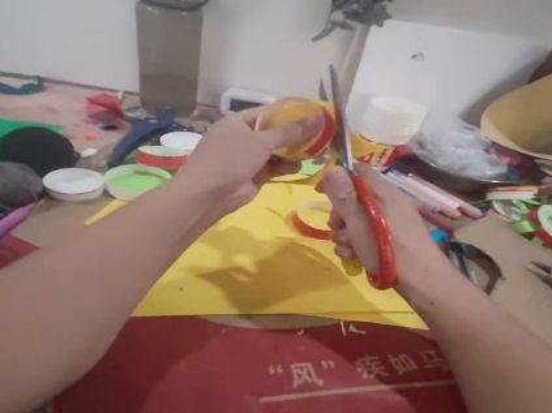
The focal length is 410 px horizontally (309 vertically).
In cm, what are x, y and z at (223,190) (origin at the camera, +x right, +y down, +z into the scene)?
(-3.6, -1.4, 28.9)

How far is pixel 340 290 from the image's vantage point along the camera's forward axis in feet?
1.124

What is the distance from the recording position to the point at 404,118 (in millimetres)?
527

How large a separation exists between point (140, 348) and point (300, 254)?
0.173m

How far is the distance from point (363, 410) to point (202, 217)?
0.199 metres

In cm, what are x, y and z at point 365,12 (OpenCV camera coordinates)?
(10.4, -29.6, 52.3)

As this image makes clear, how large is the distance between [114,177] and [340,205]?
0.272m

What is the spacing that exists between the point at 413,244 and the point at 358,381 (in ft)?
0.422

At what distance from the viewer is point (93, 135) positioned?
0.550m

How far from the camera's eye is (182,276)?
32.9cm

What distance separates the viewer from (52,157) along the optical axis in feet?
1.433

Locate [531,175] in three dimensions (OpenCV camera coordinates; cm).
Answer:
(34.0, -5.1, 56.7)

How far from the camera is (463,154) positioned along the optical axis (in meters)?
0.512

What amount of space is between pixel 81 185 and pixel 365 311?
31.7 centimetres

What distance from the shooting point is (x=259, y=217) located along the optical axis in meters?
0.424

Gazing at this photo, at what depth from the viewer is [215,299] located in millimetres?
312

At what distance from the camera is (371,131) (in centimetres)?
53.6
